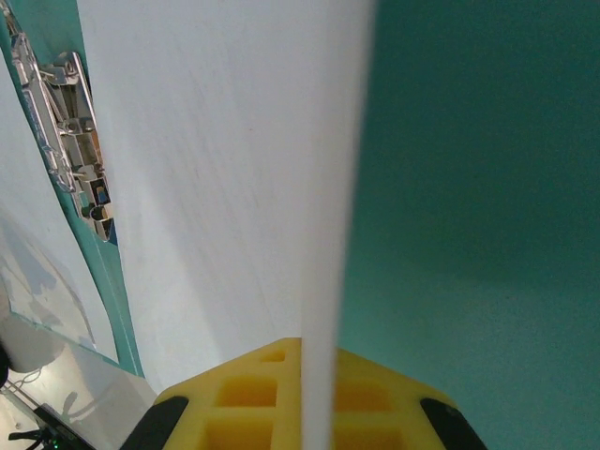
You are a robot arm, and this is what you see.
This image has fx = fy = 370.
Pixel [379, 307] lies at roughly 12 centimetres from the camera.
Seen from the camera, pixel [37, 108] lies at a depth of 17 centimetres.
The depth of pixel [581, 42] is 7 centimetres.
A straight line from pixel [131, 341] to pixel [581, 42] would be 27 centimetres long.
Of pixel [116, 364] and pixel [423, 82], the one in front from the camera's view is pixel [423, 82].
